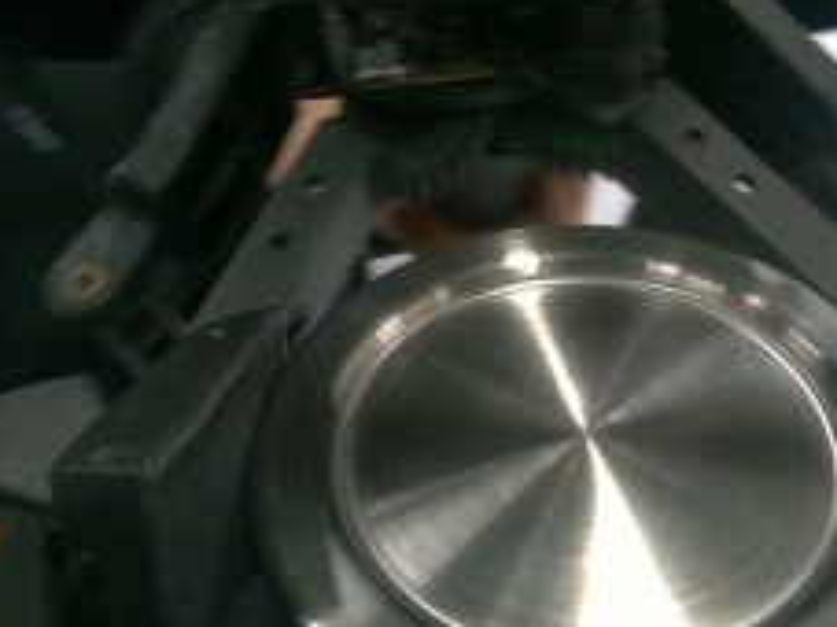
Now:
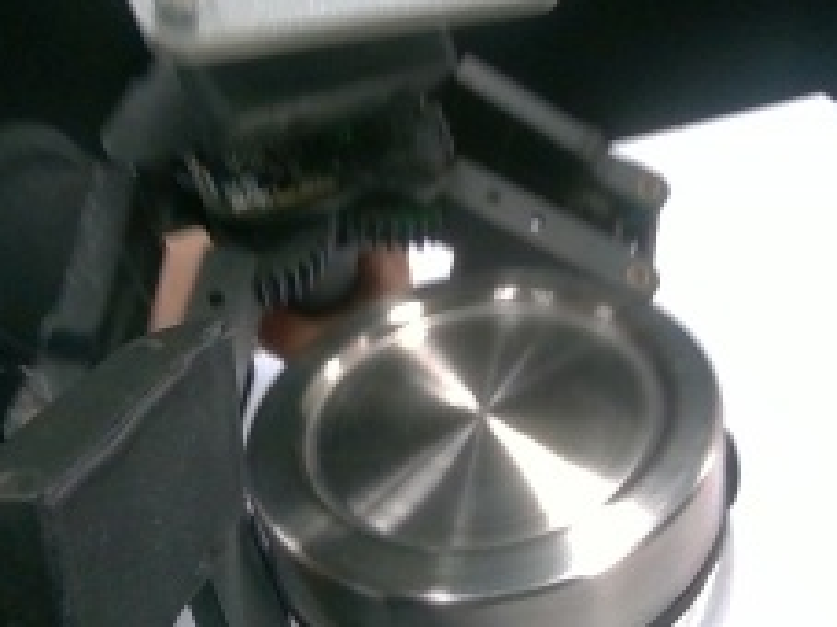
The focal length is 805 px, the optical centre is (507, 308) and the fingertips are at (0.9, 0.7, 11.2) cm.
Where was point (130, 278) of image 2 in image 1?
[237, 137]
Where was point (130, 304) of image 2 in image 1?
[232, 165]
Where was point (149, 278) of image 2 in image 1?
[263, 140]
